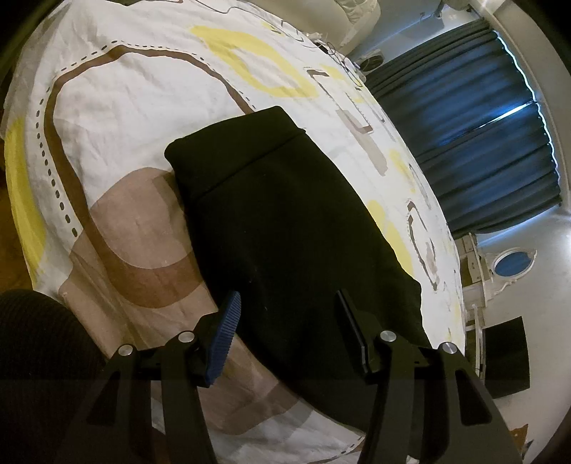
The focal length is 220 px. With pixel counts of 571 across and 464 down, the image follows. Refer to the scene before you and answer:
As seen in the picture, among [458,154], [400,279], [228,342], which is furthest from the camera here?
[458,154]

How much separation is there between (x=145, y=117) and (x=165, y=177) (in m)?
0.06

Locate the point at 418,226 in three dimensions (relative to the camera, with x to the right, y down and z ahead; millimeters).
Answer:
(390, -37, 562)

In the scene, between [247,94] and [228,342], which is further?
[247,94]

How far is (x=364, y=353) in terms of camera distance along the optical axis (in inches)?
2.73

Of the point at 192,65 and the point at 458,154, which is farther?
the point at 458,154

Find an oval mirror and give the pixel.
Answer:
(514,264)

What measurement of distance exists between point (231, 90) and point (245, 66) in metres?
0.10

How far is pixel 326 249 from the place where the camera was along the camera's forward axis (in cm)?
17.3

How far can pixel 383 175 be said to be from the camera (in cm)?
47.0

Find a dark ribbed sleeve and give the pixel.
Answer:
[36,338]

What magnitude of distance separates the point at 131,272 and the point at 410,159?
4.472 ft

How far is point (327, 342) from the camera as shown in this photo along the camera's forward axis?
0.14 metres

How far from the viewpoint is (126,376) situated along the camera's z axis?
4.7 cm

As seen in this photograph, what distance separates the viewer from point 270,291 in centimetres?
13.5

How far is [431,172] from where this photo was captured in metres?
2.41

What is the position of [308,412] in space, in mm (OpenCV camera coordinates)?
(18, 139, 135)

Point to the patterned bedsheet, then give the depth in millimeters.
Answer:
[125, 107], 107 millimeters

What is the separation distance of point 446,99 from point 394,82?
73.0cm

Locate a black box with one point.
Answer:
[506, 353]

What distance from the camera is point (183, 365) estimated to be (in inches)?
2.27
